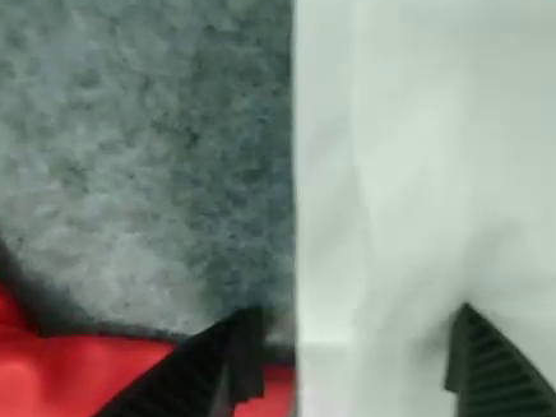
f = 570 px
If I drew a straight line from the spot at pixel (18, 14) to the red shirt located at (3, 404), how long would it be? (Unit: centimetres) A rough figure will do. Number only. 7
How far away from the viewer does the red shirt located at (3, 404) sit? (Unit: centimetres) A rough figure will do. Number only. 11
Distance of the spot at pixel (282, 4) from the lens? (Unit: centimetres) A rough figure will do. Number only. 10
